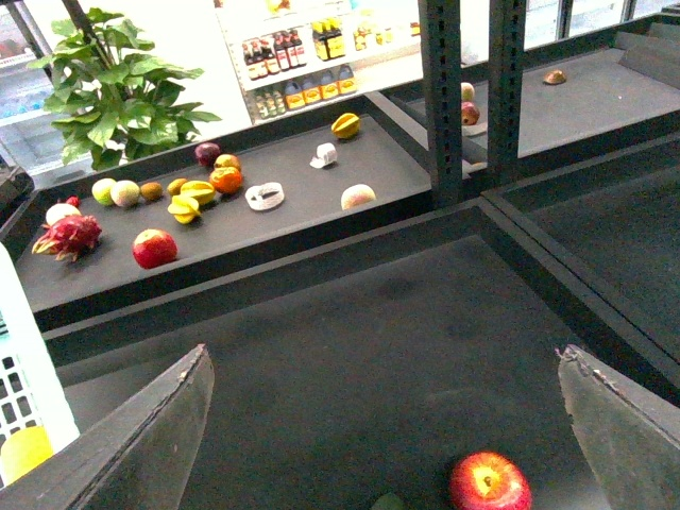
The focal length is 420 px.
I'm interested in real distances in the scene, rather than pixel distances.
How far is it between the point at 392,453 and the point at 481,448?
0.11m

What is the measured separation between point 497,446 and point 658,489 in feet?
1.67

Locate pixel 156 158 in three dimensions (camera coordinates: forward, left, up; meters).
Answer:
(1.439, 0.629, 0.345)

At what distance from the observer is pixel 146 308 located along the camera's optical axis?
0.77m

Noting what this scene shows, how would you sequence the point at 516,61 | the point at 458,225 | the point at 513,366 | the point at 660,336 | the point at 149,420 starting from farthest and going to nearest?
the point at 458,225 > the point at 516,61 > the point at 513,366 > the point at 660,336 > the point at 149,420

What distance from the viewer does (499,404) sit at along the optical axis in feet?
1.86

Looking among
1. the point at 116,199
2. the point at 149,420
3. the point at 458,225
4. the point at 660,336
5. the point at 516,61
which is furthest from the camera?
the point at 116,199

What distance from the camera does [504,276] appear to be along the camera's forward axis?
742mm

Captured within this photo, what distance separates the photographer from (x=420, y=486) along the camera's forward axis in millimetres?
502

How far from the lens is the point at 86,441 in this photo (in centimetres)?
6.8

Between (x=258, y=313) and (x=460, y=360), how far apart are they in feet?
1.22

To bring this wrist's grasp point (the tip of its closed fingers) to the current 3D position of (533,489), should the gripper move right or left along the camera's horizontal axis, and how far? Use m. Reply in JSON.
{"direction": "right", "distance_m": 0.208}

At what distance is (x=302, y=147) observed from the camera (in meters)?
1.38

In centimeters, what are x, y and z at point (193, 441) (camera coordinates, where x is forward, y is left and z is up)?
(8.9, 3.1, -3.9)

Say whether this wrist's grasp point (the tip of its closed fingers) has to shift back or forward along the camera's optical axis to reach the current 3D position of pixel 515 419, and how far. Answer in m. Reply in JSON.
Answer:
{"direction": "forward", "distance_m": 0.443}

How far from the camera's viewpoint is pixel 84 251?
1118mm

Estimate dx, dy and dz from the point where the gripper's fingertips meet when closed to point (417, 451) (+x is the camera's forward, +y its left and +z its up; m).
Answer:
(0.439, -0.090, -0.223)

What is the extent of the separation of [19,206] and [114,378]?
2.941 ft

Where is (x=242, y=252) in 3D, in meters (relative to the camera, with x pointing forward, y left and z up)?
(0.874, 0.202, 0.015)

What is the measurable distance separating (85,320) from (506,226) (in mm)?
786

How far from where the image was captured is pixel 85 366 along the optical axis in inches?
30.50

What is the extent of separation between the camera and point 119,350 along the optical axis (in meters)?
0.79

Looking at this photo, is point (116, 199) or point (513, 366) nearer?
point (513, 366)

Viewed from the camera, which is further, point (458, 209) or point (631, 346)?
point (458, 209)

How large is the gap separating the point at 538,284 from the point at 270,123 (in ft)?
3.53

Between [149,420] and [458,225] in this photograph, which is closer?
[149,420]

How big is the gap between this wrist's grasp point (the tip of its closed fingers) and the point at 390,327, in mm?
617
